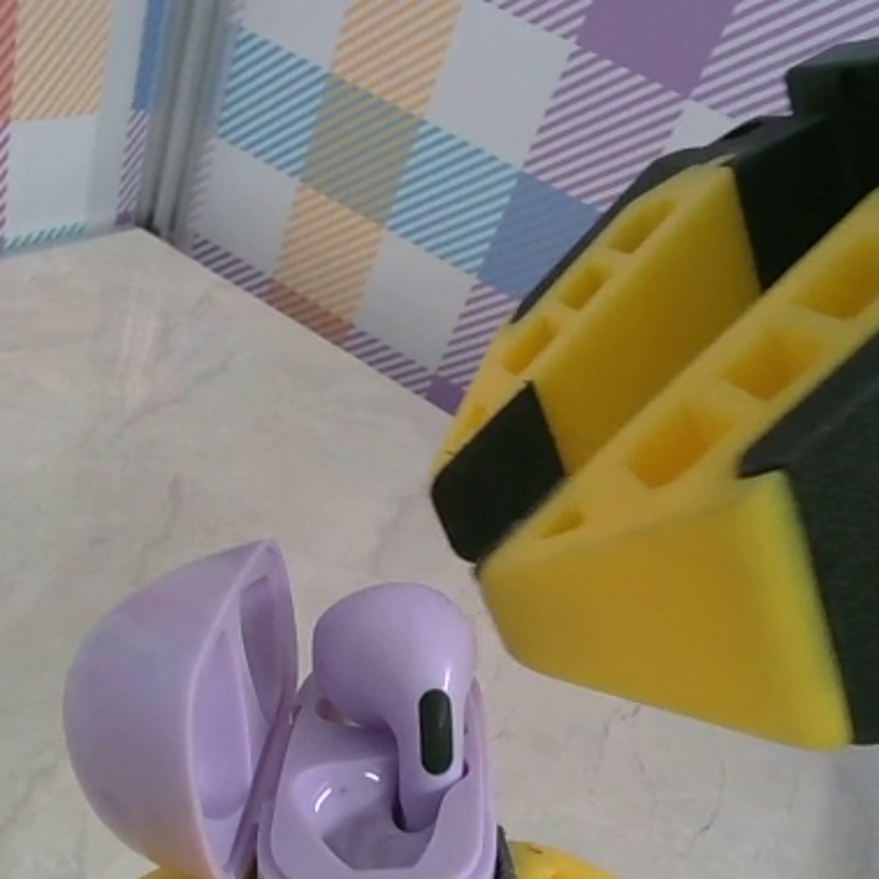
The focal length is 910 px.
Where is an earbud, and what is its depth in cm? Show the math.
Pixel: (395, 648)
Edges: (354, 594), (463, 764)
Size in pixels = √((463 − 354)² + (764 − 594)²) = 202 px
Physical size ≈ 1.9 cm
Depth = focal length × physical size / size in pixels = 910 × 1.9 / 202 = 8.6 cm
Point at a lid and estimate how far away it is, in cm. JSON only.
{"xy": [184, 678], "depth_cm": 6.9}
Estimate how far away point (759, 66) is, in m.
0.572
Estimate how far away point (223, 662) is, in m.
0.080
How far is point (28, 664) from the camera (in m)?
0.399
